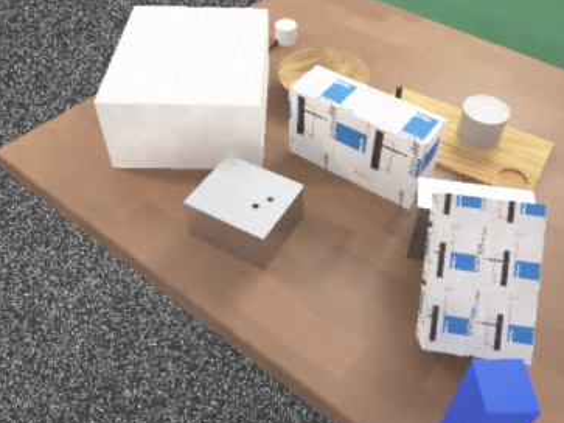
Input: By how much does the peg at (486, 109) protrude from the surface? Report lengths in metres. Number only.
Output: 0.041
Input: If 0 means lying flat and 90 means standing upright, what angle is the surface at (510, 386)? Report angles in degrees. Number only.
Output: 0
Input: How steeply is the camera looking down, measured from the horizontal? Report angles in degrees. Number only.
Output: 49
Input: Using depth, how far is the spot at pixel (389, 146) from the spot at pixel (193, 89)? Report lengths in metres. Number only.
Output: 0.213
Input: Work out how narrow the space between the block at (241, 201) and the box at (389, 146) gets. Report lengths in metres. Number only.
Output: 0.075
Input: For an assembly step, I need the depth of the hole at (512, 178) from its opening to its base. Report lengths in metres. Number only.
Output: 0.005
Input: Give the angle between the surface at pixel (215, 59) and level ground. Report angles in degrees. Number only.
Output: 0
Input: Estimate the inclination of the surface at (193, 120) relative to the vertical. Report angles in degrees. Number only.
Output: 0
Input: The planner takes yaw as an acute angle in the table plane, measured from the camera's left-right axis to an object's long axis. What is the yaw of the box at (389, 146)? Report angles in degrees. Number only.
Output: 36
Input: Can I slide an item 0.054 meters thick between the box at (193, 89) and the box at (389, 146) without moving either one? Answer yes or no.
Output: No.
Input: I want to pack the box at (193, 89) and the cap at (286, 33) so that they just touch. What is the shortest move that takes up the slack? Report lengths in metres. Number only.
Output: 0.066
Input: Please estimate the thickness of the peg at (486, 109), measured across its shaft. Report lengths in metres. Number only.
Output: 0.053
